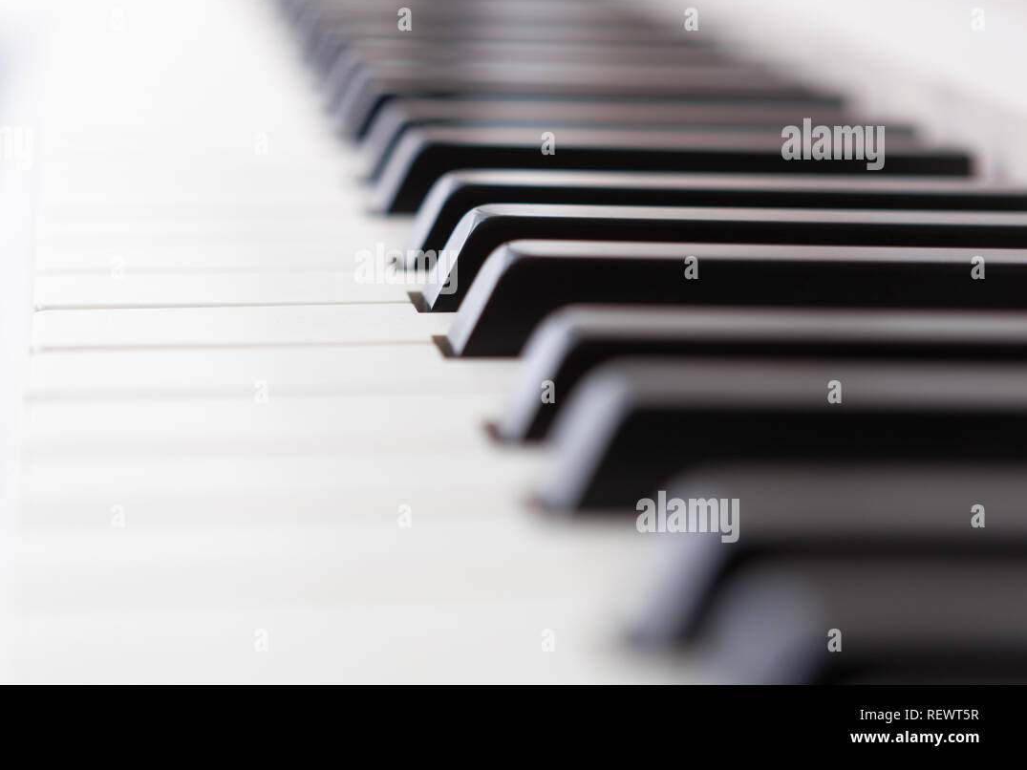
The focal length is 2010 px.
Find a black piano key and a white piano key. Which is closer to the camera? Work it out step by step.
Black piano key: at (624, 157), depth ~ 29.7 cm
White piano key: at (258, 366), depth ~ 23.1 cm
Depths: 23.1 < 29.7
Answer: white piano key
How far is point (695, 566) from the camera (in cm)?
18.1
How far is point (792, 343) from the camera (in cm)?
21.5
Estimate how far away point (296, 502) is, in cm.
20.2
